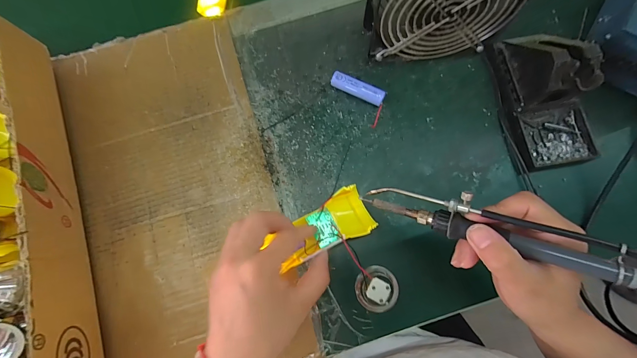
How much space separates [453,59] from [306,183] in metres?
0.230

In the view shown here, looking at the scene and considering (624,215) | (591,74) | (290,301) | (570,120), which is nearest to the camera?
(290,301)

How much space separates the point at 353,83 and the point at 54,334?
0.356 m

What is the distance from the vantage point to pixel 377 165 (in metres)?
0.332

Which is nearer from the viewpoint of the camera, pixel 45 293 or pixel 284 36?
pixel 45 293

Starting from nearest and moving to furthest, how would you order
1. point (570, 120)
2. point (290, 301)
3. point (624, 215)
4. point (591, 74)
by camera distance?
point (290, 301) < point (591, 74) < point (570, 120) < point (624, 215)

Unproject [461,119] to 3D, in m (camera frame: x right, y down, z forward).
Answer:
(0.166, -0.069, 0.336)

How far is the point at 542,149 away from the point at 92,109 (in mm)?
518

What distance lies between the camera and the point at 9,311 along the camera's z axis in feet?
0.739

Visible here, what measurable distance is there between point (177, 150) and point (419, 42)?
0.972ft

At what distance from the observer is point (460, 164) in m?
0.328

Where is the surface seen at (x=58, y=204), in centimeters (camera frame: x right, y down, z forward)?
(-25.1, 2.4, 27.9)

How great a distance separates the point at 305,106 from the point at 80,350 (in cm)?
31.6

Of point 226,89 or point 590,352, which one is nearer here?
point 590,352

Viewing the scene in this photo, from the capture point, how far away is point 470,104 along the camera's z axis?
0.339m

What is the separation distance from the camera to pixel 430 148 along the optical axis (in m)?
0.333

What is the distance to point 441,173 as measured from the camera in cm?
32.7

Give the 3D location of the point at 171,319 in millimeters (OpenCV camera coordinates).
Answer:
(-152, 145, 298)

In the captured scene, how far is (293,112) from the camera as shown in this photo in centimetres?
34.6

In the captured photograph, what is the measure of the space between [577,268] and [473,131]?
181 mm

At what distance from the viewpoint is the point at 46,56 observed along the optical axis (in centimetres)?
32.5

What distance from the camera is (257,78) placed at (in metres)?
0.353

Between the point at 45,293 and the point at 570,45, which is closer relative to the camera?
the point at 45,293
